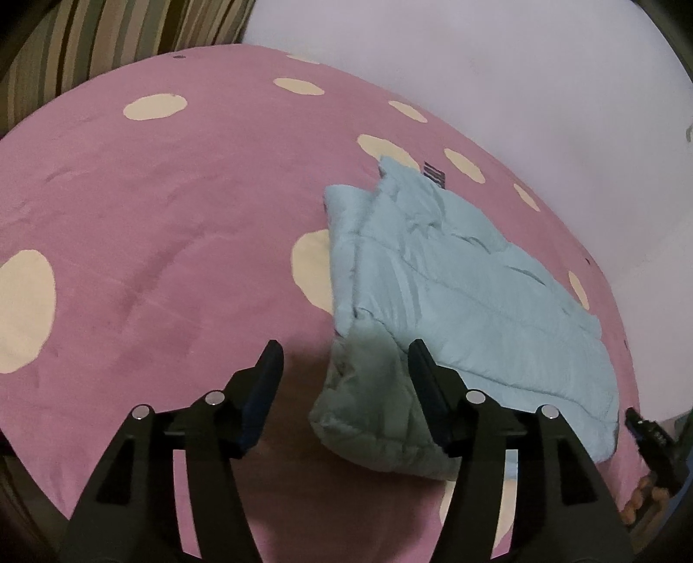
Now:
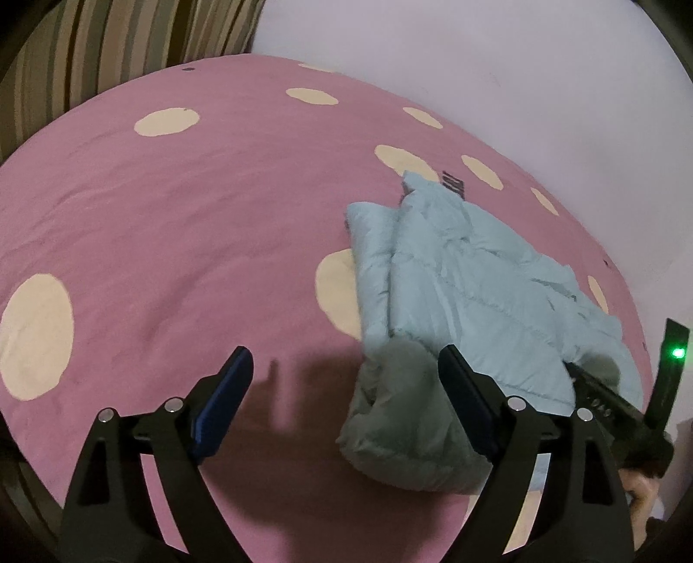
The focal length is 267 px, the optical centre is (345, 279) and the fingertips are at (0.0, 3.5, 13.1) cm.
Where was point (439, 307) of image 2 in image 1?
[398, 289]
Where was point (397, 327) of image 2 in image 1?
[359, 306]
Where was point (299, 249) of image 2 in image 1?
[276, 227]
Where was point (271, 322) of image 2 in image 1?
[246, 296]
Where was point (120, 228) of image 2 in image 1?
[102, 205]
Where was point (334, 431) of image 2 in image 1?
[308, 405]
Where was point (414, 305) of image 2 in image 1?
[374, 286]
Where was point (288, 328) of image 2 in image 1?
[262, 302]
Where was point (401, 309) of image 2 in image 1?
[362, 288]
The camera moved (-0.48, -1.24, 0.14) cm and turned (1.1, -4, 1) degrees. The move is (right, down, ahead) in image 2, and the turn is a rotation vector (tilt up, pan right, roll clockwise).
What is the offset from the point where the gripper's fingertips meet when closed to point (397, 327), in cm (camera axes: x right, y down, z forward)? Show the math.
Same point in image 1: (359, 306)
Lens distortion: too large to triangulate
Depth ≈ 14.1 cm
Right of the camera = (x − centre x) × depth ÷ focal length = (397 − 345) × 14.1 ÷ 267 = 2.7 cm
Down from the camera = (y − centre y) × depth ÷ focal length = (327 − 279) × 14.1 ÷ 267 = 2.5 cm
Offset = (right, down, depth) − fingertips = (2.7, 2.5, 14.1) − (0.0, 3.5, 13.1) = (2.7, -1.0, 1.0) cm
Would closing now pinch that exact spot? maybe
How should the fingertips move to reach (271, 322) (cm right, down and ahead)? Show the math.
Same point in image 1: (246, 296)
Lens distortion: small
Corrected for the turn = (246, 296) rotated by (-1.1, 4, -1) degrees = (267, 302)
Shift in y = 302 − 322 = -20 px
Pixels from centre = 302 − 279 = 23 px
Depth = (focal length × move down − pixels from centre × move ahead) ÷ shift = (267 × (-1.24) − 23 × 0.14) ÷ (-20) = (-331.08 − 3.22) ÷ (-20) = -334.3 ÷ (-20) = 16.7 cm
Right of the camera ≈ -4.8 cm
Down from the camera ≈ 2.8 cm
Offset = (right, down, depth) − fingertips = (-4.8, 2.8, 16.7) − (0.0, 3.5, 13.1) = (-4.8, -0.7, 3.6) cm
Would closing now pinch that exact spot? no
